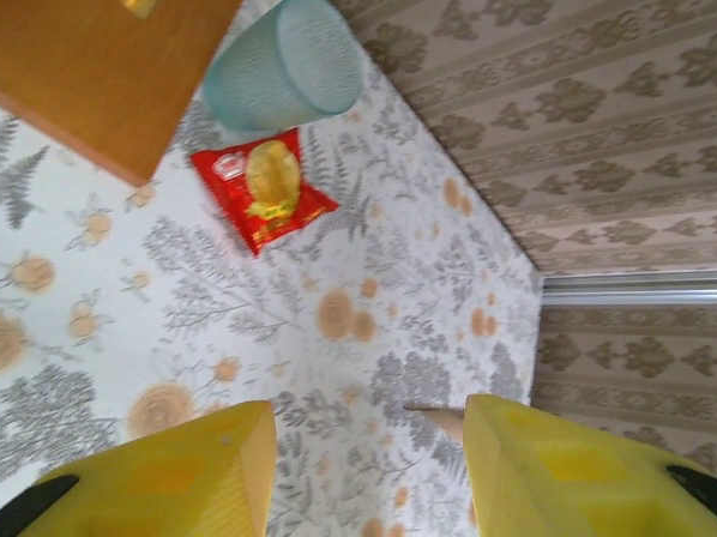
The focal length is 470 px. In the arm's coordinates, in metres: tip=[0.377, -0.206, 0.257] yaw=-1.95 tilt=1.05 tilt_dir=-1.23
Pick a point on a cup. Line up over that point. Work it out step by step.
Cup: pixel (283, 62)
Going straight down, the gripper lands at: (4, 366)
Error right in the image ≈ 0.091 m
Error up in the image ≈ 0.170 m
Image right, in the arm's axes = (cos(yaw), sin(yaw)) = (cos(-1.95), sin(-1.95)) = (-0.370, -0.929)
Image up, in the arm's axes = (-sin(yaw), cos(yaw)) = (0.929, -0.370)
Move = error right × image right + error up × image up = 0.091 × (-0.370, -0.929) + 0.170 × (0.929, -0.370) = (0.124, -0.147) m
Target = tip + move = (0.377, -0.206) + (0.124, -0.147) = (0.501, -0.353) m
Distance to move = √(0.124² + (-0.147)²) = 0.192 m
Lined up to begin with (within 0.02 m)? 0.192 ≥ 0.02, so no
